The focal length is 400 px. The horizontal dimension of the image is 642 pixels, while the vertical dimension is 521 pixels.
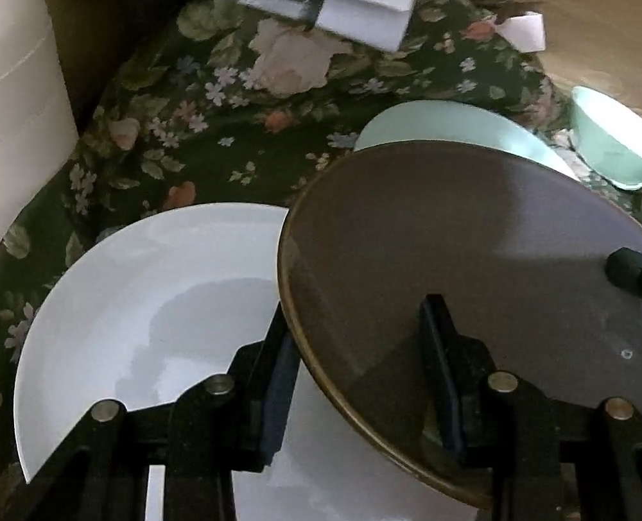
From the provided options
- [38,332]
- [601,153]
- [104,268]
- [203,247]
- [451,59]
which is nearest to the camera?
[38,332]

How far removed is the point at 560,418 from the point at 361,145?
0.672 ft

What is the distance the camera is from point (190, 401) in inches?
3.05

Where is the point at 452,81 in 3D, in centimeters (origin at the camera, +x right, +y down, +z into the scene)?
(9.2, -12.5, 24.5)

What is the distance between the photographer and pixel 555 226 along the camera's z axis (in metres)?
0.170

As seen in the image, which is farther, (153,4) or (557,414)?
(153,4)

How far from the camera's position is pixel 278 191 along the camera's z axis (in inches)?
8.96

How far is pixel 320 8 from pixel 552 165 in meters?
0.224

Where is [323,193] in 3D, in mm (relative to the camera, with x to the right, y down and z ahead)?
(1, -25, 144)

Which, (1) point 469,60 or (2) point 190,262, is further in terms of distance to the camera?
(1) point 469,60

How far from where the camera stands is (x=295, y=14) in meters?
0.151

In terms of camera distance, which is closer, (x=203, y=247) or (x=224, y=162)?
(x=203, y=247)

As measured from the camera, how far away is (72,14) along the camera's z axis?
0.173m

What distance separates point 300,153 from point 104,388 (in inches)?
7.05

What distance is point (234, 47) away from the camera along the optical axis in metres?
0.209

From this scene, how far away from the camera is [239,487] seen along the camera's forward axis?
5.46 inches

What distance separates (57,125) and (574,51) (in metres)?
0.452

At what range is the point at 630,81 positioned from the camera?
1.035 ft

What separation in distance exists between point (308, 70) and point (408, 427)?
0.683ft

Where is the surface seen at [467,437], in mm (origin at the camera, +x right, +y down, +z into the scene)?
(28, 36, 68)

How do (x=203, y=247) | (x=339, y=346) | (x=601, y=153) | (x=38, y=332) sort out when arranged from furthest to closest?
(x=601, y=153)
(x=203, y=247)
(x=38, y=332)
(x=339, y=346)

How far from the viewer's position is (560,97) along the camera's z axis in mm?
304

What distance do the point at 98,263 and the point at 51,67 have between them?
3.49 inches
